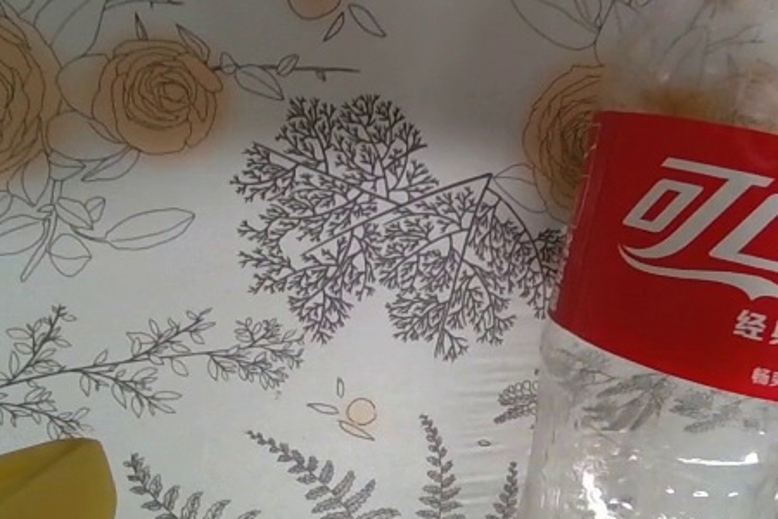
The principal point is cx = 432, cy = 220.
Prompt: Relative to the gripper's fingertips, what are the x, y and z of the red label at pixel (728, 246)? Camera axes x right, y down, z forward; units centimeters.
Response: (4.9, -3.0, 2.2)

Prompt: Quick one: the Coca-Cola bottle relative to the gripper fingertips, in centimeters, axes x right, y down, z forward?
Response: (5.5, -5.0, 2.3)

